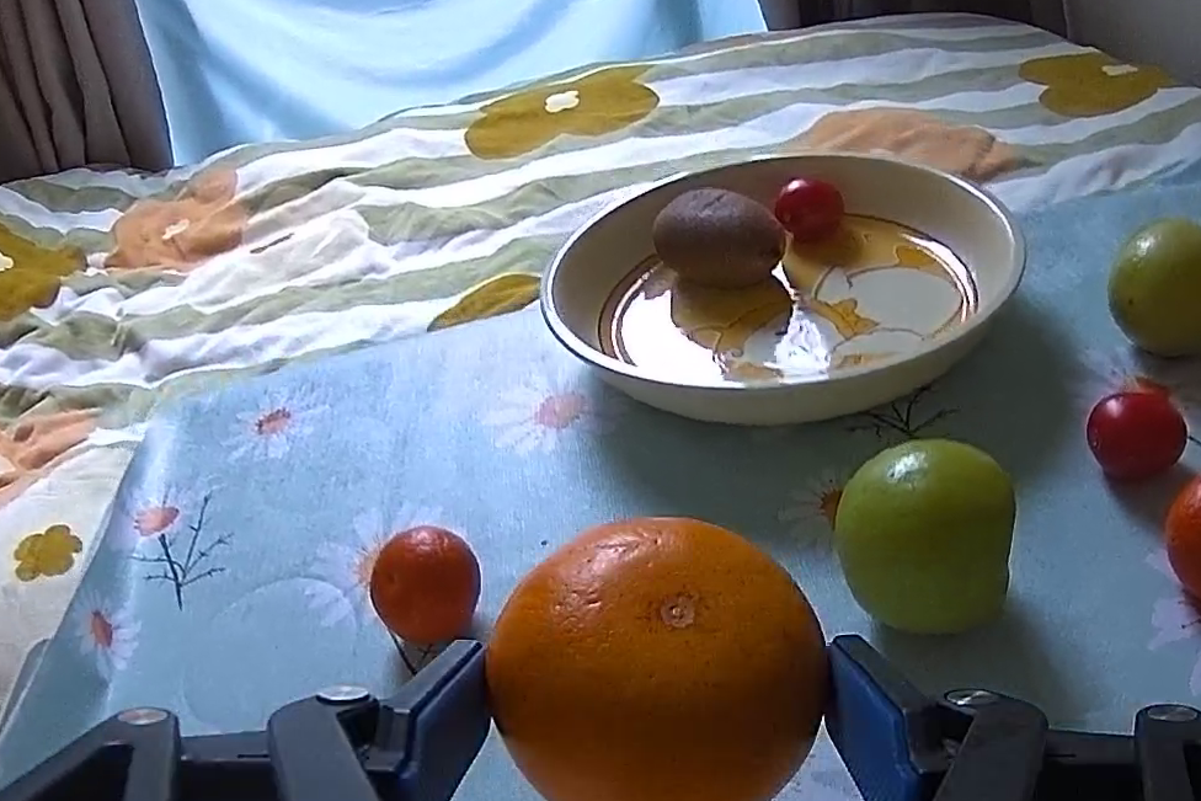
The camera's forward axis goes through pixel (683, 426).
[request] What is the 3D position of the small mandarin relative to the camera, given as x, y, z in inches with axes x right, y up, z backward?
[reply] (-2.8, -1.6, -10.8)
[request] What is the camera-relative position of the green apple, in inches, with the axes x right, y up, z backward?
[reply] (2.7, -0.8, -9.1)
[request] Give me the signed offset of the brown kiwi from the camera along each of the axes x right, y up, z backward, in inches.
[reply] (1.0, 3.6, -15.2)
